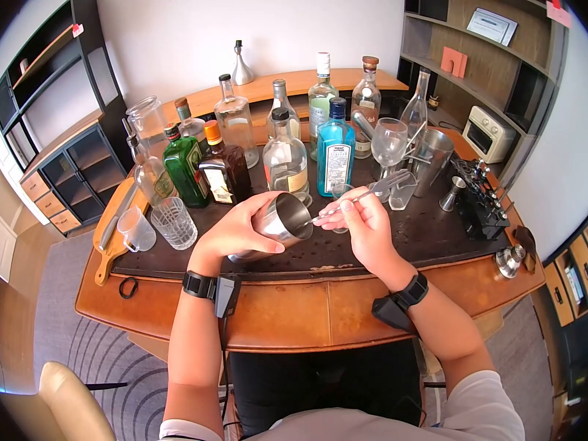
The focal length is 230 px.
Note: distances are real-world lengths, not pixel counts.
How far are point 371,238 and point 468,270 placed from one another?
30.5 centimetres

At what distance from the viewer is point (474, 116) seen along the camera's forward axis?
92.2 centimetres

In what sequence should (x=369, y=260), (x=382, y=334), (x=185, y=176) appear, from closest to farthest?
(x=369, y=260), (x=382, y=334), (x=185, y=176)

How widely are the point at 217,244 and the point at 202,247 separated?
2.6cm

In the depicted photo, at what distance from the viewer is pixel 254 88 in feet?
4.16

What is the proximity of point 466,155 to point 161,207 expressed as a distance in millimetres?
966

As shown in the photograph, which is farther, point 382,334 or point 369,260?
point 382,334

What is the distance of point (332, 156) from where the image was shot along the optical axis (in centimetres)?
44.4

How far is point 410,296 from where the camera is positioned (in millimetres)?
290

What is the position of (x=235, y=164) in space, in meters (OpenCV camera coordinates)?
(-0.132, -0.126, 0.491)

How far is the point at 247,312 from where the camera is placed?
1.243ft

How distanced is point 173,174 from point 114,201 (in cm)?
31.7

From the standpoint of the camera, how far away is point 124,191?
1.850ft

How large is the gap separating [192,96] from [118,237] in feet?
2.92

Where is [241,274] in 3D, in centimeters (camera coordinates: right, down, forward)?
(-10.3, 10.5, 42.5)

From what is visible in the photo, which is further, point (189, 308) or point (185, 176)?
point (185, 176)

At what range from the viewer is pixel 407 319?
295mm

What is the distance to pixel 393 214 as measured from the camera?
1.643ft

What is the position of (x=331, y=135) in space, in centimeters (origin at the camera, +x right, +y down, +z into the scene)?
(7.6, -17.3, 43.3)

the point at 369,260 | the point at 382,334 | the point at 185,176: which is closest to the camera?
the point at 369,260

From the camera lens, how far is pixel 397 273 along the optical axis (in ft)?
0.98

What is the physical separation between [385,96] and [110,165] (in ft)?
10.74
